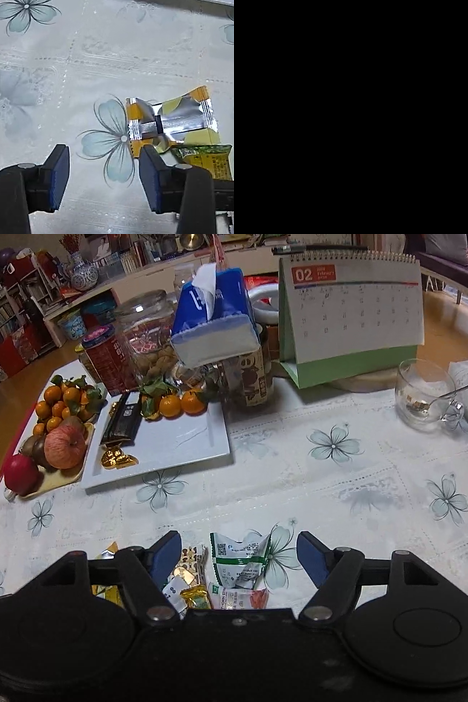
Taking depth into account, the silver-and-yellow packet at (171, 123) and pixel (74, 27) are 144 mm apart.
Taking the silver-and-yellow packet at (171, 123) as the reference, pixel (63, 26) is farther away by 53 mm.
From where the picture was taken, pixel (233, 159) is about 272 mm away.
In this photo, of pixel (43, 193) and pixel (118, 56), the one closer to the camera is pixel (43, 193).
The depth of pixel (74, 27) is 318 mm.
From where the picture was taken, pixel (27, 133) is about 281 mm away.
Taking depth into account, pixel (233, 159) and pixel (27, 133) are 189 mm apart.
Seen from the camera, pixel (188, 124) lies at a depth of 267 mm.
